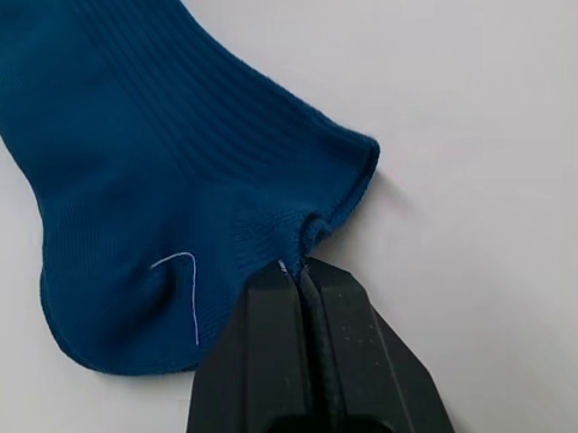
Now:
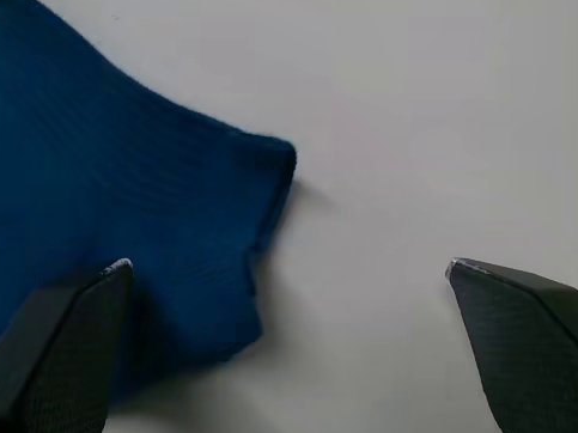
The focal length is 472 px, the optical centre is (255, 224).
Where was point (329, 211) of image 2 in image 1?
[409, 210]
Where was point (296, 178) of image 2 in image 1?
[377, 174]
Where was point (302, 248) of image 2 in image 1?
[377, 246]
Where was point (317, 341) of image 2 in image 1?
hidden
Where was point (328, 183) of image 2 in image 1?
[411, 180]
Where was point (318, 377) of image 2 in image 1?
hidden
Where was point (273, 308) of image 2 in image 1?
hidden
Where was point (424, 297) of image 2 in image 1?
[494, 313]
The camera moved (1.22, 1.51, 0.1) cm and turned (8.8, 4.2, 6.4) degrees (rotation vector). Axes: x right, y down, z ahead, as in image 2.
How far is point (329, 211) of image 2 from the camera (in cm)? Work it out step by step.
Match in image 1: (409, 210)
Lens distortion: small
With the camera's turn undone = (409, 210) rotated by (-8.8, -4.2, -6.4) degrees = (374, 267)
Shift in y = 267 - 211 = 56 px
Pixels from centre = 267 - 224 = 43 px
Depth = (focal length * move down - pixels from centre * move ahead) / shift = (472 * 1.51 - 43 * 0.1) / 56 = (712.72 - 4.3) / 56 = 708.42 / 56 = 12.7 cm
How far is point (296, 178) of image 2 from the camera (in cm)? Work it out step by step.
Match in image 1: (377, 174)
Lens distortion: small
With the camera's turn undone = (377, 174) rotated by (-8.8, -4.2, -6.4) degrees = (338, 236)
Shift in y = 236 - 178 = 58 px
Pixels from centre = 236 - 224 = 12 px
Depth = (focal length * move down - pixels from centre * move ahead) / shift = (472 * 1.51 - 12 * 0.1) / 58 = (712.72 - 1.2) / 58 = 711.52 / 58 = 12.3 cm
